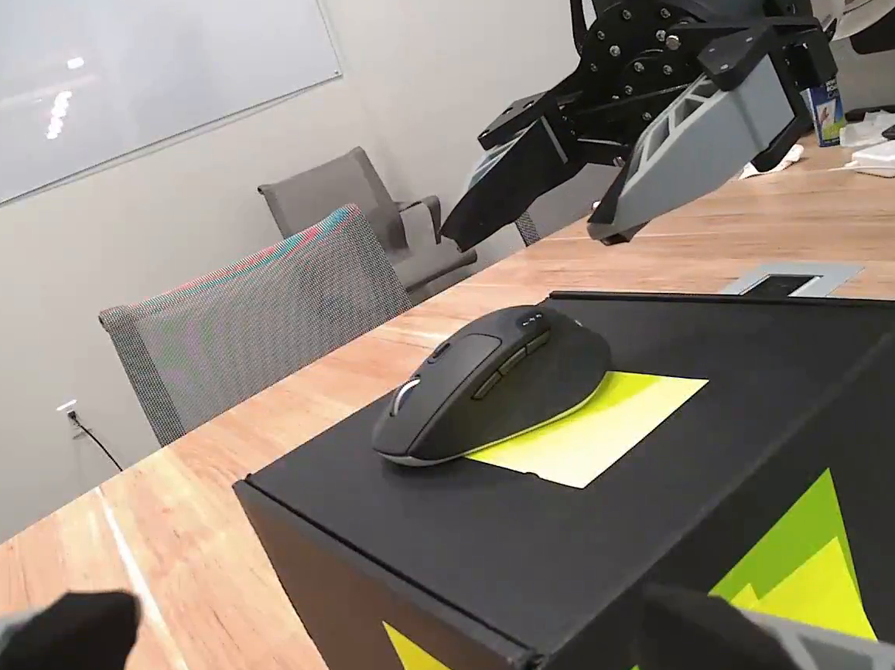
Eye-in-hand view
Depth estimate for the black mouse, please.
Roughly 29.9 cm.
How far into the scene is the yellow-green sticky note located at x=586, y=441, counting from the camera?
Roughly 27.6 cm.
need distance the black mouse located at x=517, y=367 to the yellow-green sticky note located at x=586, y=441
Roughly 4.2 cm.
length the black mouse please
Roughly 10.3 cm.
